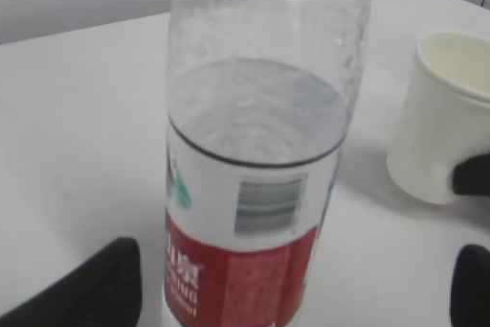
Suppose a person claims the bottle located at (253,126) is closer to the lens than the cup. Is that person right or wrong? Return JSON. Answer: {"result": "right"}
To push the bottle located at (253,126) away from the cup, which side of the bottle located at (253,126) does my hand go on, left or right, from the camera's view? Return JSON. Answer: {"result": "right"}
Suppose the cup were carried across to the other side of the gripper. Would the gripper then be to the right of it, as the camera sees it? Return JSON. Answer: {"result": "yes"}
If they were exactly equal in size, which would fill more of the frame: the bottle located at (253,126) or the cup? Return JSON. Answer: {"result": "the bottle"}
